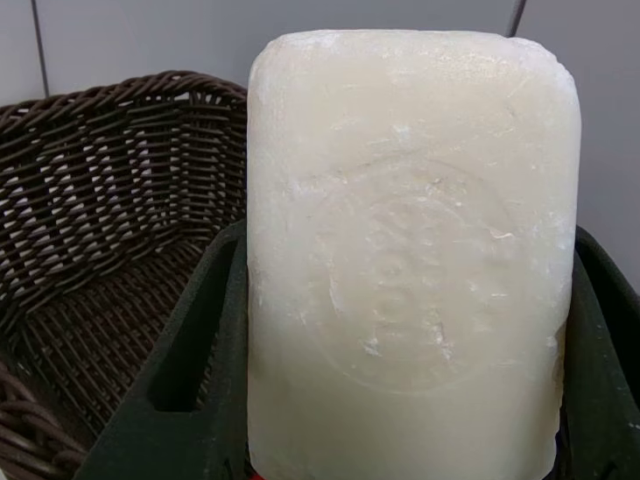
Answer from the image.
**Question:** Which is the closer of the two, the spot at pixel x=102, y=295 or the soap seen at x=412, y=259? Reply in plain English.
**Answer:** The closer one is the soap seen at x=412, y=259.

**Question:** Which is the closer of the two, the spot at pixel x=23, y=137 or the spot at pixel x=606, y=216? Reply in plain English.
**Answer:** The closer one is the spot at pixel x=606, y=216.

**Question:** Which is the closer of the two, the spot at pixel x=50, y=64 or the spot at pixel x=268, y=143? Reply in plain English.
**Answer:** The closer one is the spot at pixel x=268, y=143.

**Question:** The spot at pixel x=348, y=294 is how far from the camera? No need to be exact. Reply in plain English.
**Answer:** Somewhere near 11 cm.

